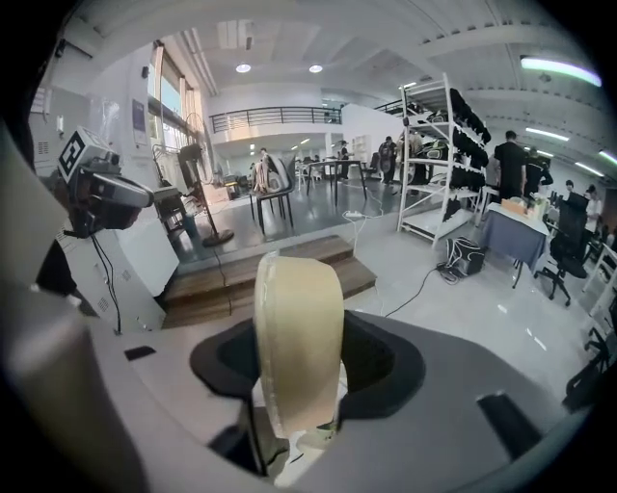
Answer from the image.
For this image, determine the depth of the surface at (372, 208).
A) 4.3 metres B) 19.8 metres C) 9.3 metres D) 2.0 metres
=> D
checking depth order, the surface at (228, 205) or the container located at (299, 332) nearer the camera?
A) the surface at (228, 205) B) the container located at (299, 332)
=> B
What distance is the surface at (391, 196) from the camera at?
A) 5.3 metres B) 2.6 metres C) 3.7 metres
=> B
